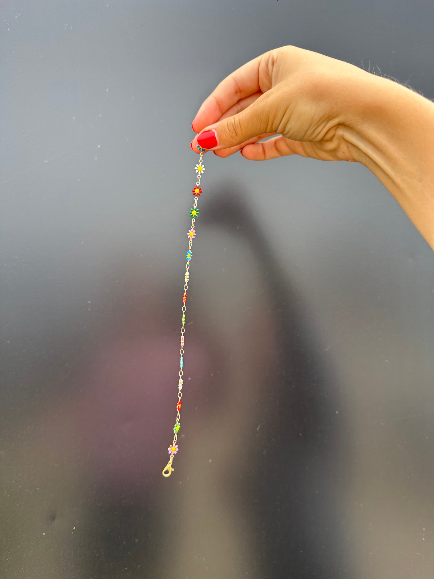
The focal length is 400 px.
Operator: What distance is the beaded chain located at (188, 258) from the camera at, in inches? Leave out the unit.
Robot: 10.2
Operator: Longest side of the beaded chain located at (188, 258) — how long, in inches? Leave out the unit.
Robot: 8.5
